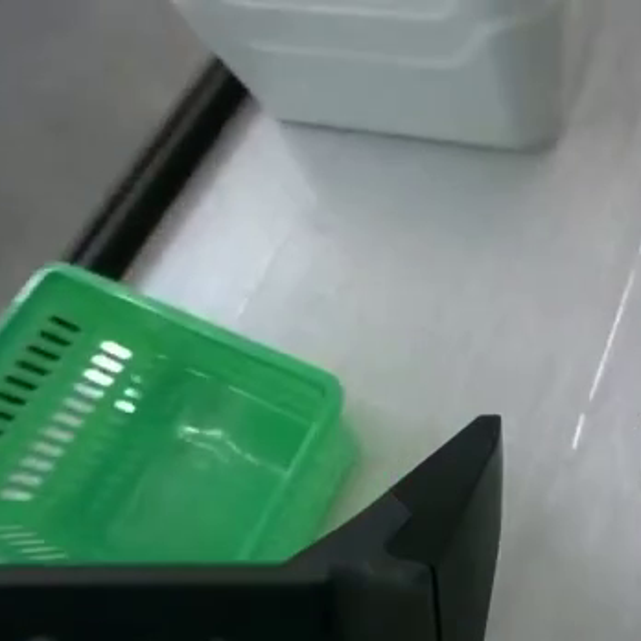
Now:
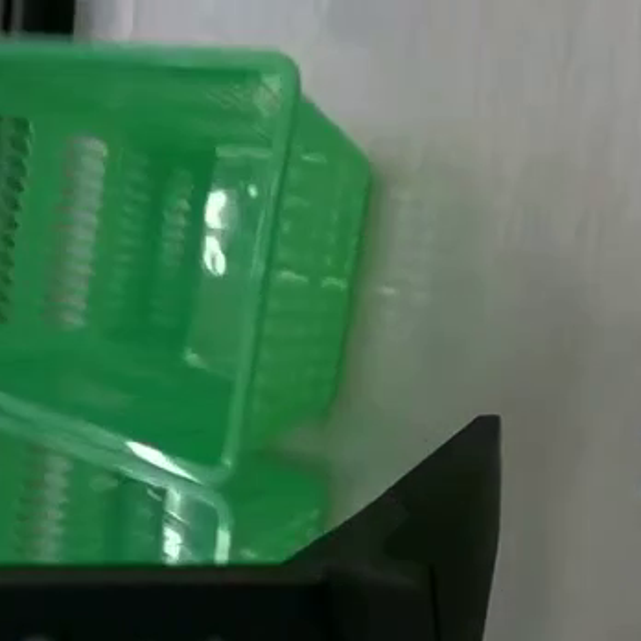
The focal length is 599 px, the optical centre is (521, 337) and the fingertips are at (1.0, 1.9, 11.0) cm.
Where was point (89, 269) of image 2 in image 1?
[60, 450]
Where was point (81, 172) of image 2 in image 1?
[98, 368]
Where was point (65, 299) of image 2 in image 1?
[26, 472]
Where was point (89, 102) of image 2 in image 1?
[136, 321]
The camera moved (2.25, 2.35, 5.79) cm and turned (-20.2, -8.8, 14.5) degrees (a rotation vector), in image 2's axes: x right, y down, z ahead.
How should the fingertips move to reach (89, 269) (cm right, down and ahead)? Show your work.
Match in image 1: (60, 450)
Lens distortion: small
With the camera's turn undone = (60, 450) rotated by (20.2, 8.8, -14.5) degrees = (215, 326)
Disparity in x = 215 − 89 = 126 px
Pixels from centre = 215 − 521 = -306 px
Depth = (focal length × move right − pixels from centre × move ahead) ÷ disparity = (599 × 2.25 − (-306) × 5.79) ÷ 126 = (1347.75 − (-1771.74)) ÷ 126 = 3119.49 ÷ 126 = 24.8 cm
Right of the camera ≈ -18.1 cm
Down from the camera ≈ -2.8 cm
From the fingertips = (right, down, depth) − fingertips = (-18.1, -2.8, 24.8) − (1.0, 1.9, 11.0) = (-19.1, -4.7, 13.8) cm
Is that point where the fingertips would close? no
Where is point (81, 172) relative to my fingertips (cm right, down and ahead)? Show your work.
Match in image 1: (98, 368)
Lens distortion: small
With the camera's turn undone = (98, 368) rotated by (20.2, 8.8, -14.5) degrees = (212, 249)
Disparity in x = 212 − 81 = 131 px
Pixels from centre = 212 − 521 = -309 px
Depth = (focal length × move right − pixels from centre × move ahead) ÷ disparity = (599 × 2.25 − (-309) × 5.79) ÷ 131 = (1347.75 − (-1789.11)) ÷ 131 = 3136.86 ÷ 131 = 23.9 cm
Right of the camera ≈ -17.8 cm
Down from the camera ≈ -6.7 cm
From the fingertips = (right, down, depth) − fingertips = (-17.8, -6.7, 23.9) − (1.0, 1.9, 11.0) = (-18.8, -8.6, 12.9) cm
Is that point where the fingertips would close? no
